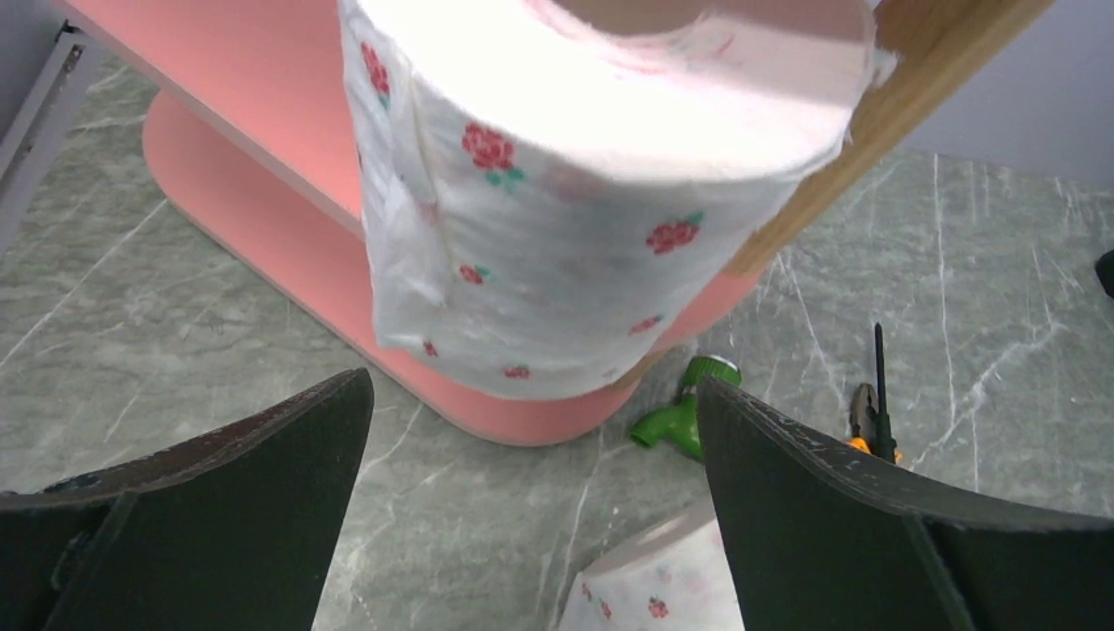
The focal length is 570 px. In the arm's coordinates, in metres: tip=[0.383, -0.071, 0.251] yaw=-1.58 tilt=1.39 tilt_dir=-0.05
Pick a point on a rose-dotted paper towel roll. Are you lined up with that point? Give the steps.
Rose-dotted paper towel roll: at (582, 157)
Going straight down, the gripper lands at: (532, 385)
Offset right in the image ~ -0.007 m, after correcting for the viewing angle (in raw pixels, the point is right of the landing spot)
Offset up in the image ~ 0.008 m
Image right, in the arm's axes = (cos(yaw), sin(yaw)) = (cos(-1.58), sin(-1.58)) = (-0.009, -1.000)
Image up, in the arm's axes = (-sin(yaw), cos(yaw)) = (1.000, -0.009)
Move = offset right * image right + offset up * image up = -0.007 * (-0.009, -1.000) + 0.008 * (1.000, -0.009) = (0.008, 0.007) m
Goal = tip + move = (0.383, -0.071) + (0.008, 0.007) = (0.391, -0.064) m
Distance to move = sqrt(0.008**2 + 0.007**2) = 0.011 m
Lined up (within 0.02 m)? 0.011 < 0.02, so yes
